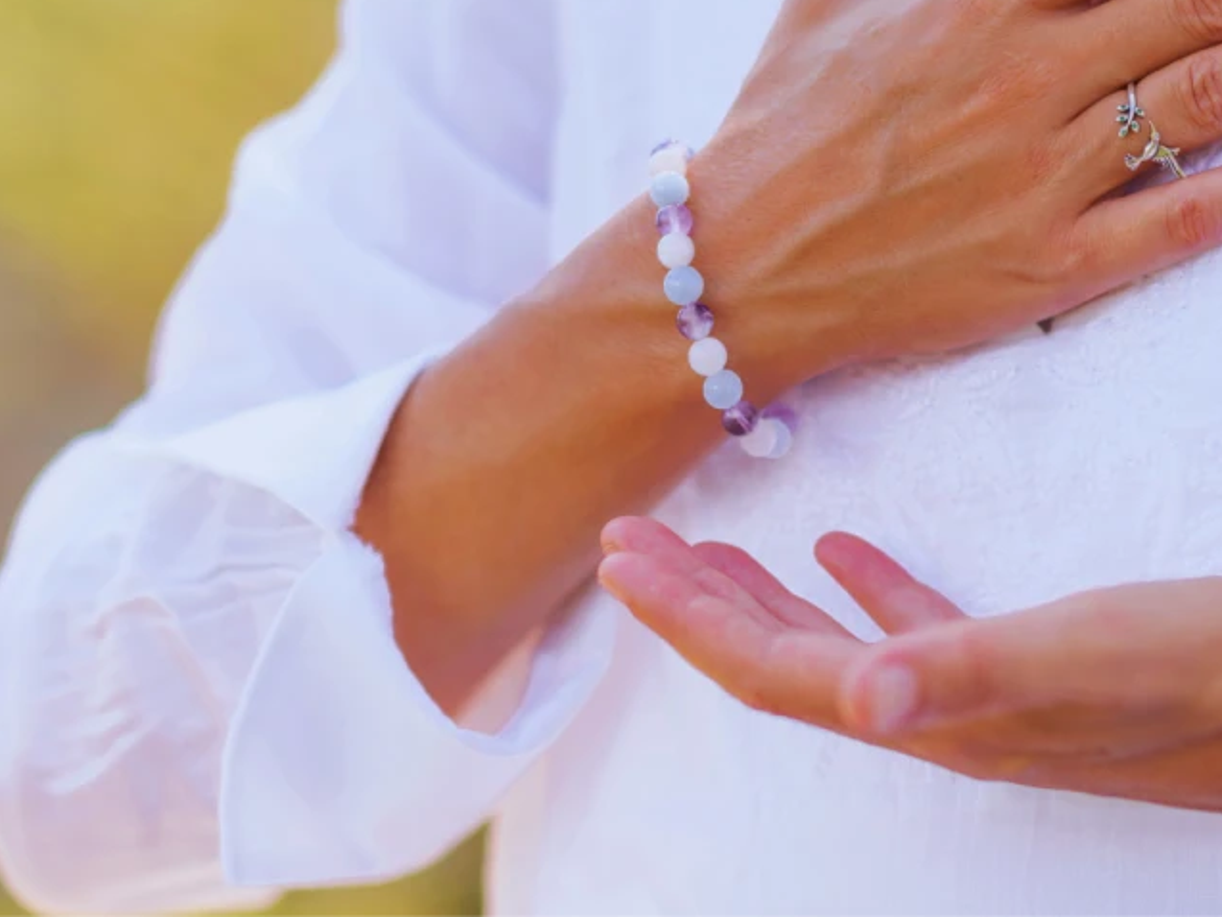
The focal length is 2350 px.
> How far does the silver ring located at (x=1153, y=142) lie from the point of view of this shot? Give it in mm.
Around 599 millimetres.
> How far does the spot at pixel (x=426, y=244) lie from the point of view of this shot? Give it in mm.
Around 781 millimetres.
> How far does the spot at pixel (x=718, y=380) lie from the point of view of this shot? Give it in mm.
Around 642 millimetres.
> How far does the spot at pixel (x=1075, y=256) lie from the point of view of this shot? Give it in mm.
Around 605 millimetres.
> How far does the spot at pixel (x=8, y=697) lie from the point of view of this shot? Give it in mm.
Around 721 millimetres.
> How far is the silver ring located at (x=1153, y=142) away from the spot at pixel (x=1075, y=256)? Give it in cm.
Around 3.5 centimetres.
